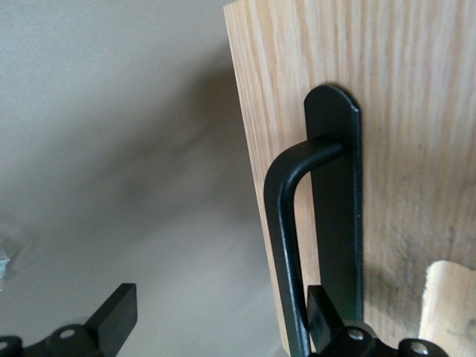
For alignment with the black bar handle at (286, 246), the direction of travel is right.
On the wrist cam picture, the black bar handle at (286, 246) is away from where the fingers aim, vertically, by 0.03 m up.
